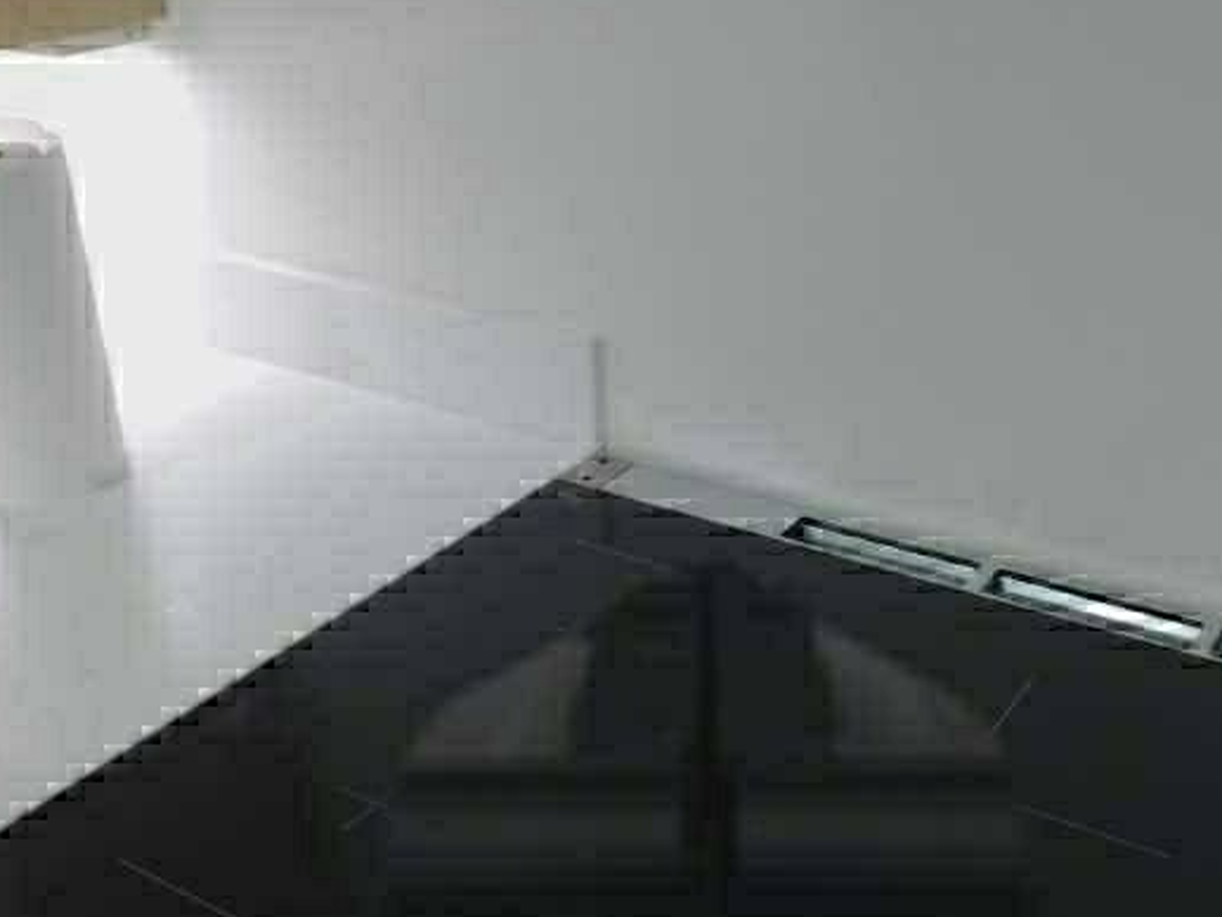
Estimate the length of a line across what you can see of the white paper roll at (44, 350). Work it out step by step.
Actual size ≈ 23.4 cm
Edge pixels: (44, 133), (44, 499)
Size in pixels = 499 - 133 = 366 px
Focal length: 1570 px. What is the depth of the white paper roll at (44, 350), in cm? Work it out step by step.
Distance = focal length * actual size / size in pixels = 1570 * 23.4 / 366 = 100.4 cm
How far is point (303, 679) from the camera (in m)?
0.867
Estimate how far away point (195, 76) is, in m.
1.105
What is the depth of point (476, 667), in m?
0.873
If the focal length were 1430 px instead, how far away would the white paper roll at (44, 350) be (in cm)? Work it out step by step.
Distance = focal length * actual size / size in pixels = 1430 * 23.4 / 366 = 91.4 cm
